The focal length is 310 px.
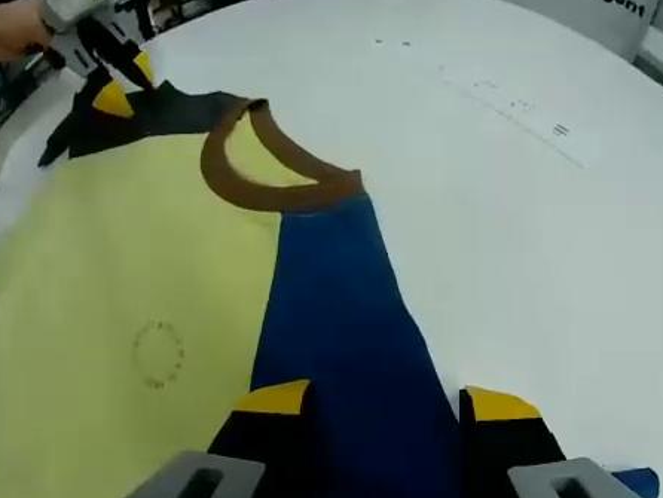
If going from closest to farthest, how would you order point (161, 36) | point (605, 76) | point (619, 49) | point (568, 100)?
point (568, 100)
point (605, 76)
point (161, 36)
point (619, 49)

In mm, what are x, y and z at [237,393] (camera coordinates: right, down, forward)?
(-43, 62, 123)

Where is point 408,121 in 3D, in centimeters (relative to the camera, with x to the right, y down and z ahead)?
(5.5, -9.6, 21.7)

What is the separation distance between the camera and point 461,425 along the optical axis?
100mm

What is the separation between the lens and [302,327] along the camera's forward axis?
0.136 metres

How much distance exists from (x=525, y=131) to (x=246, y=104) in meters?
0.232

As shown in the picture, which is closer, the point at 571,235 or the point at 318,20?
the point at 571,235

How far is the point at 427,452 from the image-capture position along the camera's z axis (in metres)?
0.100

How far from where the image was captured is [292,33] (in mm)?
349

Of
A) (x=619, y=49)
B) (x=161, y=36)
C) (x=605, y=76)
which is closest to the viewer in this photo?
(x=605, y=76)

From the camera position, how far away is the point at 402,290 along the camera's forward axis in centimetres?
14.6

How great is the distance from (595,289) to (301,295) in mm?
163

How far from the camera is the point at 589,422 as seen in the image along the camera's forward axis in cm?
9.5

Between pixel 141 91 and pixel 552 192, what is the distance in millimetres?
434

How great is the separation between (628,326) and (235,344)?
0.212 m

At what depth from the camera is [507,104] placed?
23.0cm

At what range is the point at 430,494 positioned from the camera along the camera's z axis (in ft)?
0.285

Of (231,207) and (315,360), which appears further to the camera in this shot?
(231,207)

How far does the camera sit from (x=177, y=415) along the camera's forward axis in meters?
0.119

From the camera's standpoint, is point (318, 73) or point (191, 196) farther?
point (318, 73)

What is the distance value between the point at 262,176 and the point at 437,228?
11.0cm

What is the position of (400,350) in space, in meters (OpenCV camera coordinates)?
(0.028, 0.043, 0.126)

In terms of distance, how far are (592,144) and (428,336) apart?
0.788ft
